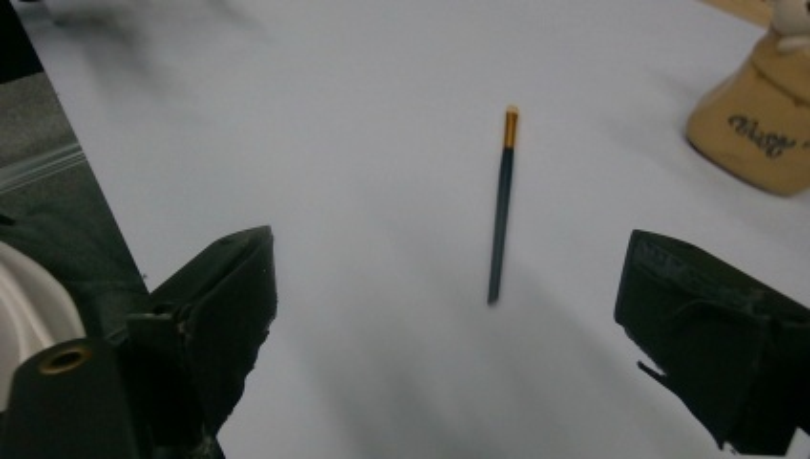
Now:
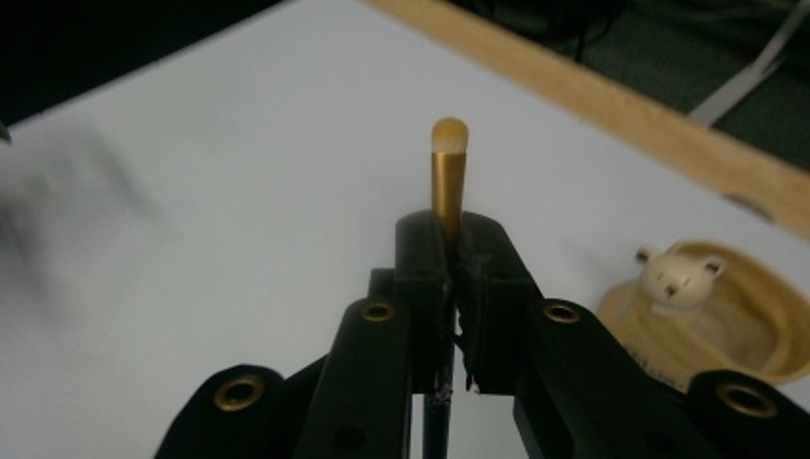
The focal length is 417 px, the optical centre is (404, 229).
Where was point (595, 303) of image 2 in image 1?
[685, 115]
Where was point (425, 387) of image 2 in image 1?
on the gripper
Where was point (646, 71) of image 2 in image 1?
hidden
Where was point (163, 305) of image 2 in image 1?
[261, 88]
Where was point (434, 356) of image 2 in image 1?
on the gripper
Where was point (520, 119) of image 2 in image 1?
out of view
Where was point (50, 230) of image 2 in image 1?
[150, 31]
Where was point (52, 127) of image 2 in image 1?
out of view
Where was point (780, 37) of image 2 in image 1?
out of view
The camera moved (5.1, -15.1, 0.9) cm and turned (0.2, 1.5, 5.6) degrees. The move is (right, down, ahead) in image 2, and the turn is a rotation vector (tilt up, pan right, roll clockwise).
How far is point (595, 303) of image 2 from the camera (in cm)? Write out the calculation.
Same point in image 1: (685, 115)
Lens distortion: small
Corrected for the turn = (685, 115) rotated by (-0.2, -1.5, -5.6) degrees = (657, 93)
Disparity in y = 93 - 303 = -210 px
Pixels from centre = 93 - 229 = -136 px
Depth = (focal length × move down - pixels from centre × move ahead) / disparity = (417 × (-15.1) - (-136) × 0.9) / (-210) = (-6296.7 - (-122.4)) / (-210) = -6174.3 / (-210) = 29.4 cm
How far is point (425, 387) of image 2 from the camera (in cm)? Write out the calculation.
Same point in image 1: it moves with the camera, so can't triangulate
Depth ≈ 8.3 cm
